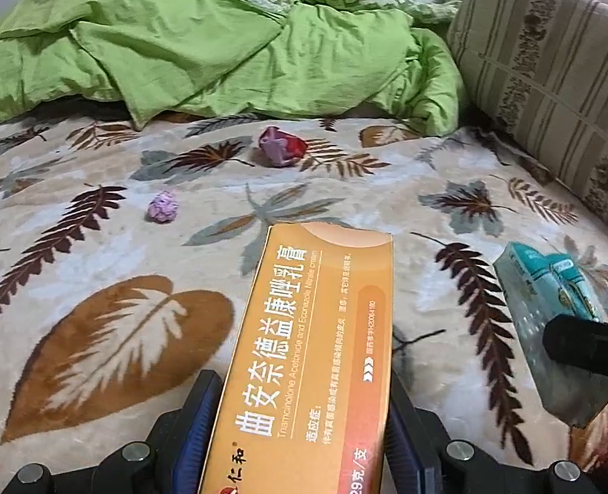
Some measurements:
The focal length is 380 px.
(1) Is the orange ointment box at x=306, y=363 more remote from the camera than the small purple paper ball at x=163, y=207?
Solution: nope
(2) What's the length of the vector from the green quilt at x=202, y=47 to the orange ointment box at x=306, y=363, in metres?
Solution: About 0.621 metres apart.
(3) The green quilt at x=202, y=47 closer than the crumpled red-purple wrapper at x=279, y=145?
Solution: nope
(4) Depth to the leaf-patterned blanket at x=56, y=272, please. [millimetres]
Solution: Maybe 261 millimetres.
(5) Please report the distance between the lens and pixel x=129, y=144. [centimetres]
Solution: I'd estimate 47.5 centimetres.
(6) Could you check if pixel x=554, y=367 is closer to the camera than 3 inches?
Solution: nope
